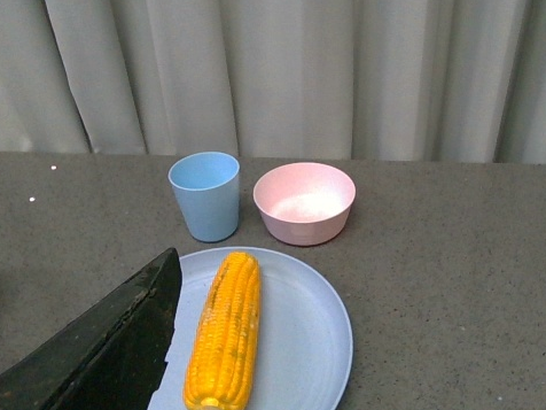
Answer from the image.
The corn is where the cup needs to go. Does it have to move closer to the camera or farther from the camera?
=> Closer
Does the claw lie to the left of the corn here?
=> No
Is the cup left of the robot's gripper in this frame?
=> Yes
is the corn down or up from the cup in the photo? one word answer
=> Down
